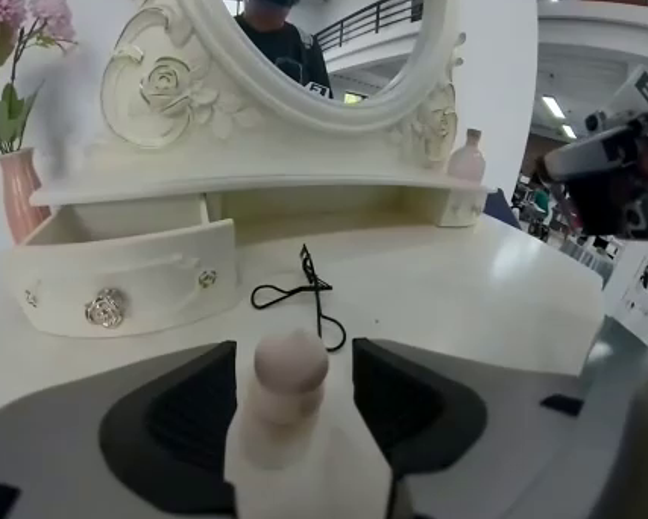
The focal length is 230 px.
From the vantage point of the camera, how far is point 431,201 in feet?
1.38

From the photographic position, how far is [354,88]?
466.1 cm

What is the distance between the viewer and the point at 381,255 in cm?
29.7

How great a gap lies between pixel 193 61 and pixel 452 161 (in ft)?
1.65

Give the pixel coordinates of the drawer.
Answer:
[125, 278]

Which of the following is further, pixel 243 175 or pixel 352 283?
pixel 352 283

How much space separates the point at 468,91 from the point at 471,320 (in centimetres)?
56.4

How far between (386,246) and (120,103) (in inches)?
15.53

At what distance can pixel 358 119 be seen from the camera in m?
0.33

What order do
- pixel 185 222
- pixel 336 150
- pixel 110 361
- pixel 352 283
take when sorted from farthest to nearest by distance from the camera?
pixel 336 150 → pixel 352 283 → pixel 185 222 → pixel 110 361

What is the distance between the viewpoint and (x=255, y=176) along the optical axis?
0.20 meters

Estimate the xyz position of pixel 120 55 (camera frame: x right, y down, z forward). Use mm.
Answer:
(-228, -234, 137)

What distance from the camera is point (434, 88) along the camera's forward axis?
14.80 inches

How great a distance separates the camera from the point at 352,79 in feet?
14.84

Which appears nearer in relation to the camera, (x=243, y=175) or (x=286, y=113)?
(x=243, y=175)

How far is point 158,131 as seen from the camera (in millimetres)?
211

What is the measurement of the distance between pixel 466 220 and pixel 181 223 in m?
0.50

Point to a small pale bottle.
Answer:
(295, 483)

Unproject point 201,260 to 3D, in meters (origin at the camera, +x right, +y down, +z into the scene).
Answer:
(-0.080, 0.002, 0.137)
